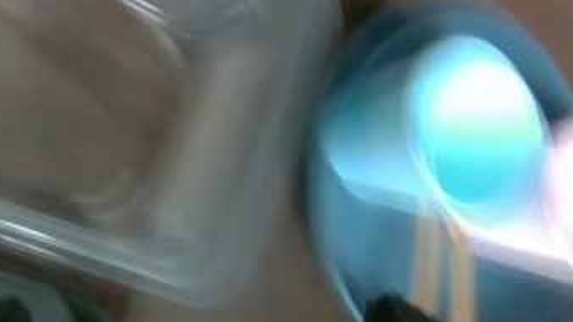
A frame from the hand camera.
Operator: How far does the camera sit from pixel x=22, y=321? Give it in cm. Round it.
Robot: 9
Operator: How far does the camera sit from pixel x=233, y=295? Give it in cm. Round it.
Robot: 29
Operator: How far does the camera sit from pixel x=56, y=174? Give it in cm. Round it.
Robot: 24
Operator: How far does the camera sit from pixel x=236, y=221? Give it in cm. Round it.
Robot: 19
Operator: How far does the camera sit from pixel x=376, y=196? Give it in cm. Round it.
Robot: 32
